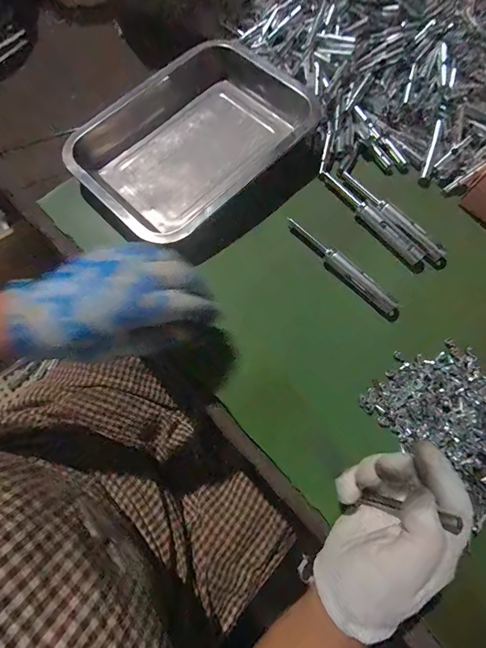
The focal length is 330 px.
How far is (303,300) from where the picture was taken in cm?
41.9

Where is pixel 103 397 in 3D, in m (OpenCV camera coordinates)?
(-0.188, 0.099, 0.439)

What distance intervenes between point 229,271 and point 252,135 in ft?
0.557

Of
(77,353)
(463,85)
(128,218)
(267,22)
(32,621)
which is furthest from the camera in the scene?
(267,22)

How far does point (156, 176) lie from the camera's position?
1.258 feet

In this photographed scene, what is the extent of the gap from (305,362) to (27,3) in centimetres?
64.1

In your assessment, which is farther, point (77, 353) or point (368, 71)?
point (368, 71)

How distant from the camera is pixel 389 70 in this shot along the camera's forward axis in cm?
38.6

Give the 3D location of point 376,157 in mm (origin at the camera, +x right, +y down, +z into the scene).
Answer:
(158, -198, 386)

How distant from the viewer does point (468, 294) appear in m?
0.368

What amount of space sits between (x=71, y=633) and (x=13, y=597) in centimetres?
3.7

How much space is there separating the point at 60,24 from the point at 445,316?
64.3cm

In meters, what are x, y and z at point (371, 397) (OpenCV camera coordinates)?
(0.123, 0.070, 0.311)

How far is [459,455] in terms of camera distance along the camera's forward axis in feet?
0.940

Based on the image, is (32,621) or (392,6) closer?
(32,621)

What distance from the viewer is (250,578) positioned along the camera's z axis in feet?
1.228

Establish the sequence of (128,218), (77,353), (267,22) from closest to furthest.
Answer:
(77,353), (128,218), (267,22)

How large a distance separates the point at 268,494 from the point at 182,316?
25.3cm

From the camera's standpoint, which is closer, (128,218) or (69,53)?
(128,218)

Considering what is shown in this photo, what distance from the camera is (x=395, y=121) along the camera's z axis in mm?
389

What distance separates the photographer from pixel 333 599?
0.710ft

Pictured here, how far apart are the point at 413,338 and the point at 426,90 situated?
288 millimetres

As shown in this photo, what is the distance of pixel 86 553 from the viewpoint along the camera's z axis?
218 millimetres
